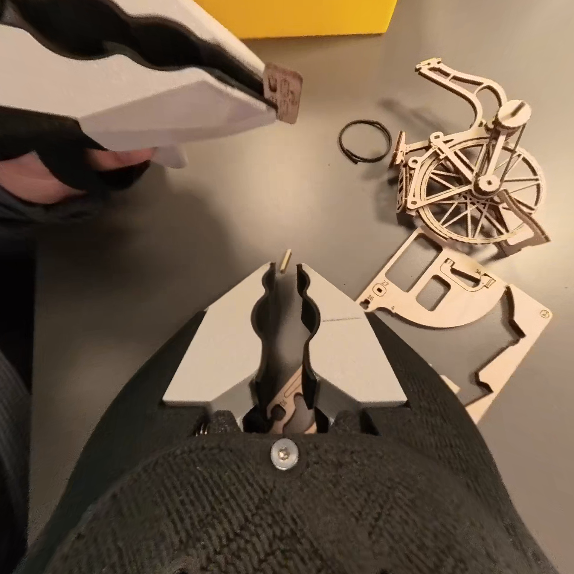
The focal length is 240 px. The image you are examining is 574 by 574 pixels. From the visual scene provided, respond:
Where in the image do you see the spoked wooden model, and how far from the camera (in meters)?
(472, 186), 0.145 meters

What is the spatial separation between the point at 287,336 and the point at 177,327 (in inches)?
2.80

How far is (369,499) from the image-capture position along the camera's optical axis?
0.144ft

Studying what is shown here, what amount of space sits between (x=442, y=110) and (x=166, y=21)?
0.635 ft

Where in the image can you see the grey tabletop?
(217, 198)

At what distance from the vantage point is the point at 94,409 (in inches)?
5.74

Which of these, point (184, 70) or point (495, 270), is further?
point (495, 270)

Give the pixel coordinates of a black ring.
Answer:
(364, 140)

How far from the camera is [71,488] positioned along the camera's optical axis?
49 mm

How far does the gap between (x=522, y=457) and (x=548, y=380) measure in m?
0.045

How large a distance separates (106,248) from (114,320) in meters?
0.052

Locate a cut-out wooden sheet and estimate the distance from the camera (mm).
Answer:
(484, 323), 146 mm

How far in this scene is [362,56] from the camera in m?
0.197

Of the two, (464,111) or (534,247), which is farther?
(464,111)

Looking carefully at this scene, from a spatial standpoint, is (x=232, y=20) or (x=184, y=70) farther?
(x=232, y=20)

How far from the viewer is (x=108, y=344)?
0.507 ft

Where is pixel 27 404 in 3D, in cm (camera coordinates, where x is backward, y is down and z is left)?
(-20.3, 9.9, 21.9)

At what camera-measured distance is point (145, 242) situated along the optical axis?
169 millimetres

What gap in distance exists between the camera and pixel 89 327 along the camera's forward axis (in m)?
0.157

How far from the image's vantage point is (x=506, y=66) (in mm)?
187

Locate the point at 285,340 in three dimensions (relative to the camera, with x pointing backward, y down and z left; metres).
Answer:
(-0.150, 0.033, 0.001)
